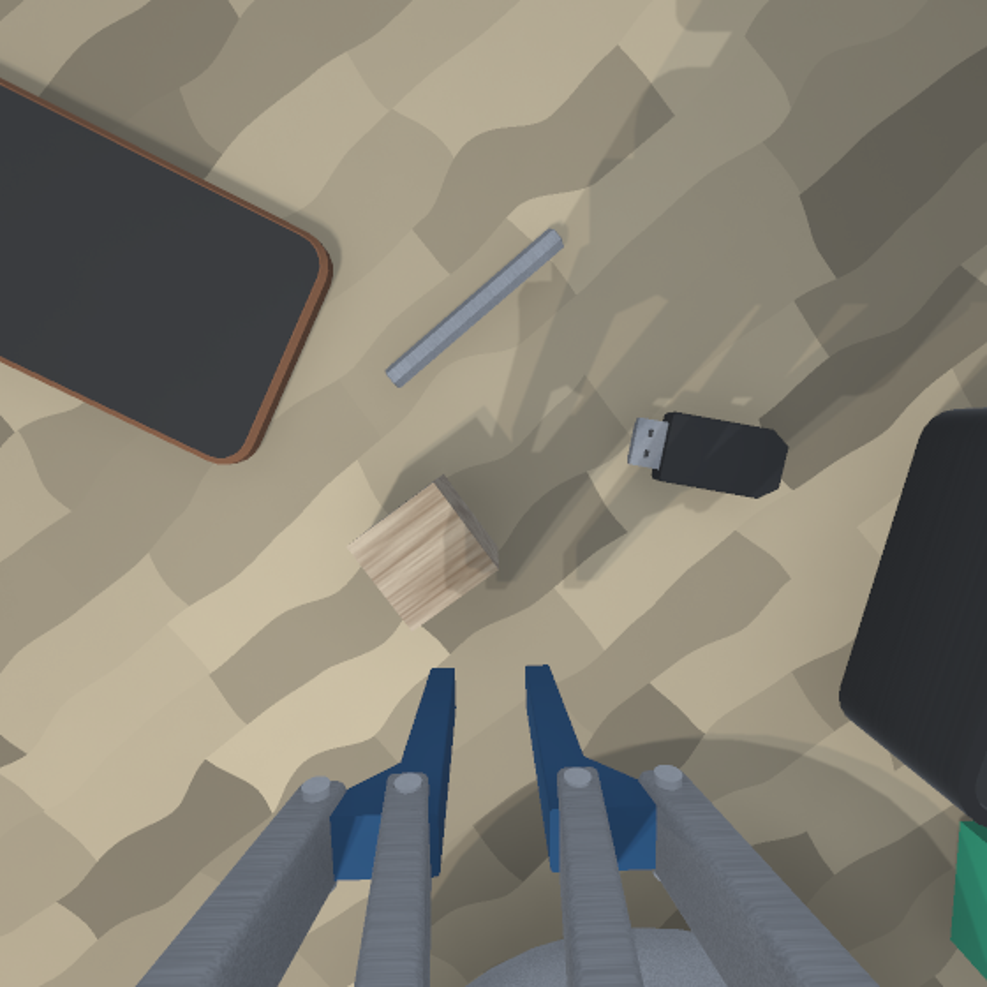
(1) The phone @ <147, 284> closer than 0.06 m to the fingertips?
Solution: nope
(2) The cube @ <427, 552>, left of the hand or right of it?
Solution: For the cube @ <427, 552>, it's left.
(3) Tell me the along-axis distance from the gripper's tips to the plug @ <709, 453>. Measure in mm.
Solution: About 27 mm along the axis.
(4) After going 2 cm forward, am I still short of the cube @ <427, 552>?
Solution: nope
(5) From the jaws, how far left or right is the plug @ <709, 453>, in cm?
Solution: 6.4 cm right or so.
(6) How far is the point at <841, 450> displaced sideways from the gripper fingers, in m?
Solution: For the point at <841, 450>: 0.108 m right.
